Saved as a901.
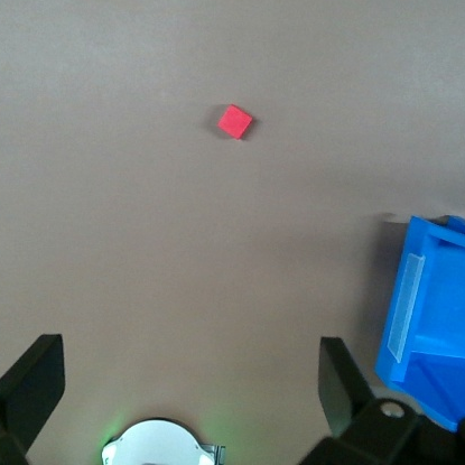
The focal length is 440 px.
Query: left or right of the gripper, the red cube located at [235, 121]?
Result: right
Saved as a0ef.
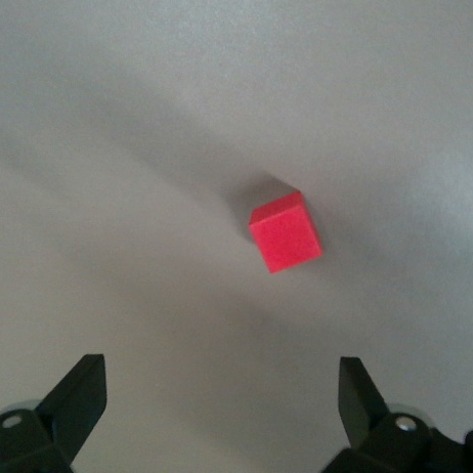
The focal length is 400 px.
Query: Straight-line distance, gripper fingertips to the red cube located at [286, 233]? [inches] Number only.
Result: 3.4
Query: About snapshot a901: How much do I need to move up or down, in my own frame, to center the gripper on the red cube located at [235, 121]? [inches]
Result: up 5.1
